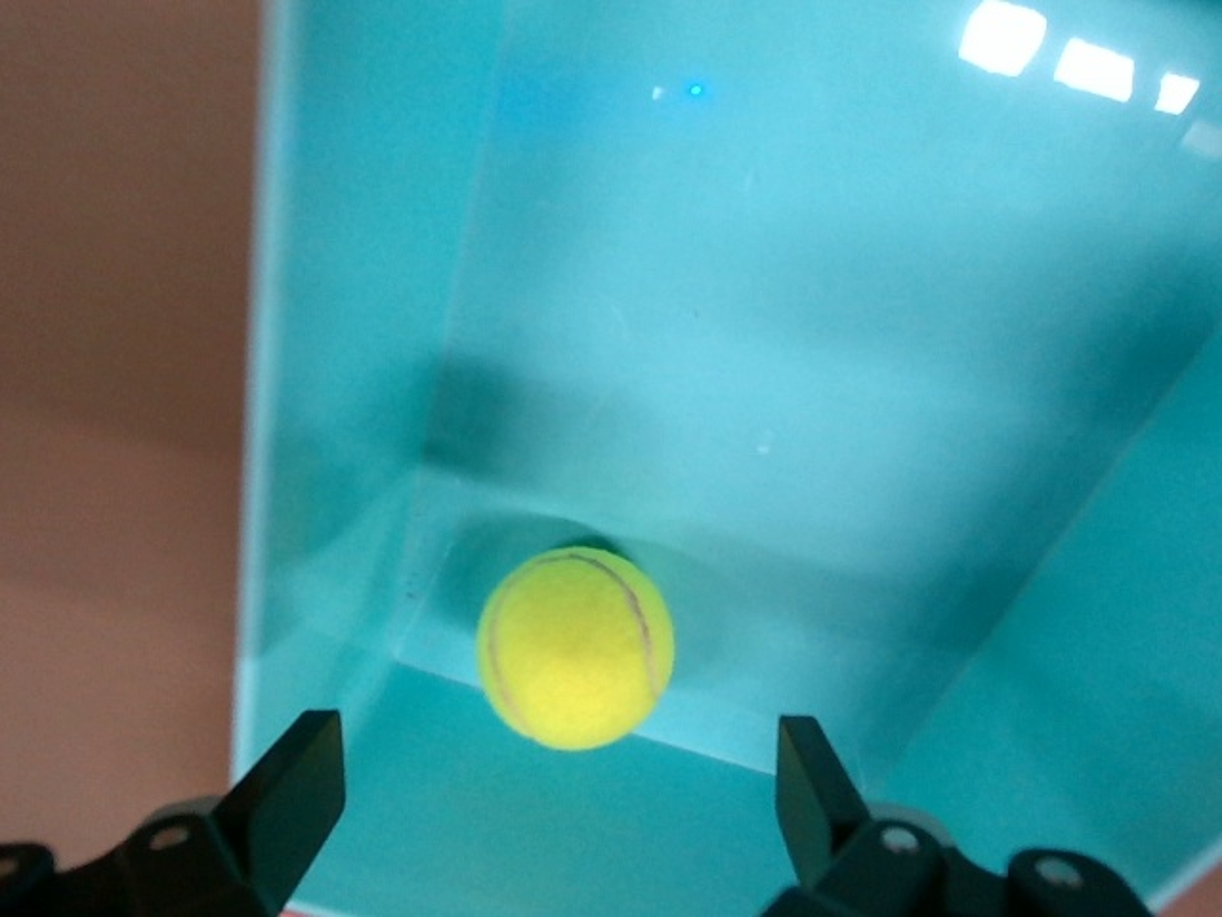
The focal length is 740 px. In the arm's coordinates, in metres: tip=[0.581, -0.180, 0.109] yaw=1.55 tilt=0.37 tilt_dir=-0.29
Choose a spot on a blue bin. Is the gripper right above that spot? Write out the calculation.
Blue bin: pixel (802, 344)
Spot straight below the gripper: (612, 494)
Error right in the picture ≈ 0.060 m
Error up in the picture ≈ 0.057 m
Picture right, in the arm's axes = (cos(yaw), sin(yaw)) = (cos(1.55), sin(1.55)) = (0.021, 1.000)
Picture up, in the arm's axes = (-sin(yaw), cos(yaw)) = (-1.000, 0.021)
Move = error right × picture right + error up × picture up = 0.060 × (0.021, 1.000) + 0.057 × (-1.000, 0.021) = (-0.056, 0.061) m
New position = tip + move = (0.581, -0.180) + (-0.056, 0.061) = (0.525, -0.119) m
Distance to move = √((-0.056)² + 0.061²) = 0.083 m
Lined up (within 0.02 m)? 0.083 ≥ 0.02, so no
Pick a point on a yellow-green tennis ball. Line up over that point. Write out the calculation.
Yellow-green tennis ball: pixel (573, 644)
Spot straight below the gripper: (612, 494)
Error right in the picture ≈ -0.007 m
Error up in the picture ≈ -0.026 m
Picture right, in the arm's axes = (cos(yaw), sin(yaw)) = (cos(1.55), sin(1.55)) = (0.021, 1.000)
Picture up, in the arm's axes = (-sin(yaw), cos(yaw)) = (-1.000, 0.021)
Move = error right × picture right + error up × picture up = -0.007 × (0.021, 1.000) + (-0.026) × (-1.000, 0.021) = (0.026, -0.008) m
New position = tip + move = (0.581, -0.180) + (0.026, -0.008) = (0.607, -0.188) m
Distance to move = √(0.026² + (-0.008)²) = 0.027 m
Already lined up (within 0.02 m)? 0.027 ≥ 0.02, so no
